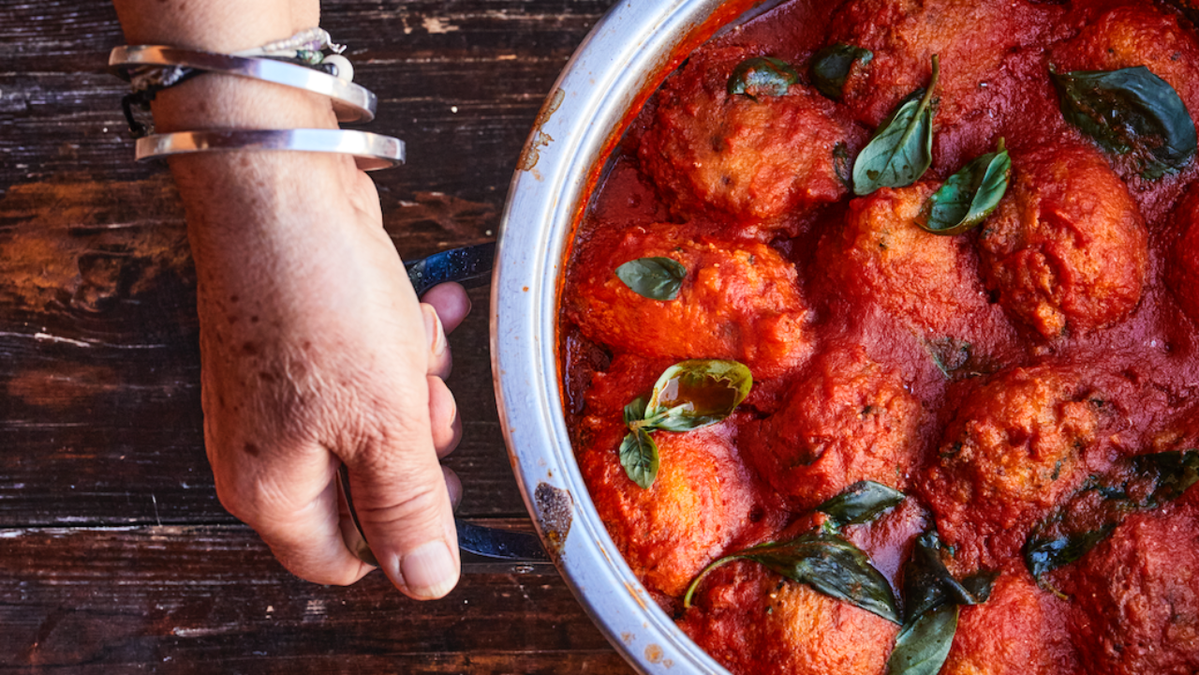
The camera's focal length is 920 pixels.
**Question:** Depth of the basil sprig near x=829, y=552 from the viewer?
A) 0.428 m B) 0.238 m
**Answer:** B

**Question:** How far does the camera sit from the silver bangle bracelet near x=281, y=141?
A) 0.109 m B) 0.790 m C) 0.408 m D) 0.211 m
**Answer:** D

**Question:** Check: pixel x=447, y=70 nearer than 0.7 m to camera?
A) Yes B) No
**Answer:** A

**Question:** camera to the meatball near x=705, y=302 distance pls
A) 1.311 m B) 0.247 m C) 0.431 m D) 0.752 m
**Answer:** B

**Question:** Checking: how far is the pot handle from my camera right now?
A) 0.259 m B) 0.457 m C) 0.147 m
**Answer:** A

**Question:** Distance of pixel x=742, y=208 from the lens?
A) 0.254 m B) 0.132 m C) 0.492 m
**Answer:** A

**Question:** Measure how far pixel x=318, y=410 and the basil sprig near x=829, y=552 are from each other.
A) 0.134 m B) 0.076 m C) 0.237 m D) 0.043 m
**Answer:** A

